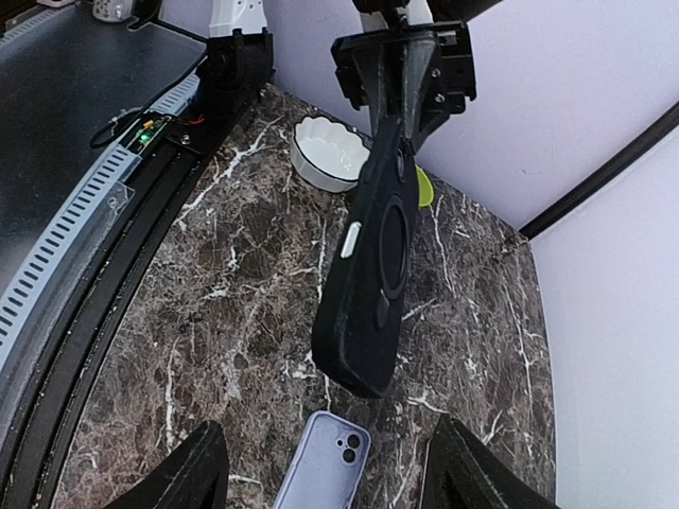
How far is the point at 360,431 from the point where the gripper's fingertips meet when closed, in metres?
0.313

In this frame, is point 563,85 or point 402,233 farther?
point 563,85

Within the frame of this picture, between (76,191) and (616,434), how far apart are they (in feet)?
2.878

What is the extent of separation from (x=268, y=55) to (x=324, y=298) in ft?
1.355

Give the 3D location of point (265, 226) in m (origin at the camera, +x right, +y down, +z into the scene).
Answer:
(-0.081, -0.037, 0.457)

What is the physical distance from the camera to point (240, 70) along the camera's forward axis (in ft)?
1.334

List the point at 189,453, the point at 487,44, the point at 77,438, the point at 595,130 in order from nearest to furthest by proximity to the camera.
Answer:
the point at 189,453 → the point at 77,438 → the point at 487,44 → the point at 595,130

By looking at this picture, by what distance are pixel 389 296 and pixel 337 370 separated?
0.053 meters

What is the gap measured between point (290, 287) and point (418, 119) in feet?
0.910

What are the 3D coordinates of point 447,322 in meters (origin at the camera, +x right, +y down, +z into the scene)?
(0.178, 0.103, 0.526)

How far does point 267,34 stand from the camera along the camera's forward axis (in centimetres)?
41.2

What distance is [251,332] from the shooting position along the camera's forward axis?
14.87 inches

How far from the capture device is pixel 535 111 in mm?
617

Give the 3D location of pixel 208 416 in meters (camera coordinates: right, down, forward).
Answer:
(-0.116, 0.154, 0.312)

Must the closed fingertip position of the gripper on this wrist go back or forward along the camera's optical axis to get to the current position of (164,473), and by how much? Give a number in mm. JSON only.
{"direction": "back", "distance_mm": 32}

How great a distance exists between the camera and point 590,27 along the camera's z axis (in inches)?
17.69

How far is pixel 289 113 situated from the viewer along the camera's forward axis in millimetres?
602

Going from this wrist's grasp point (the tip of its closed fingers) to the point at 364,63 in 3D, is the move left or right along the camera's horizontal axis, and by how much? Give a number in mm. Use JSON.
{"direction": "right", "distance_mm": 22}

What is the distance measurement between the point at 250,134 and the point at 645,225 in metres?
0.768

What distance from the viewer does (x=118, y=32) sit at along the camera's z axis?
0.509 m

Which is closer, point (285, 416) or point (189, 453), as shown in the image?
point (189, 453)

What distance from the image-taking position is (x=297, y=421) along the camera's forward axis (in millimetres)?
350

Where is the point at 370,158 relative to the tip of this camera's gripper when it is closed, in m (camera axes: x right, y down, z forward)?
(0.020, -0.099, 0.080)

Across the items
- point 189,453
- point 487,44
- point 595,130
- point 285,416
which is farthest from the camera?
point 595,130

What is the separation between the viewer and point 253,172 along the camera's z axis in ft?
1.617

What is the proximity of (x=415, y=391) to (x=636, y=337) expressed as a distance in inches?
17.52
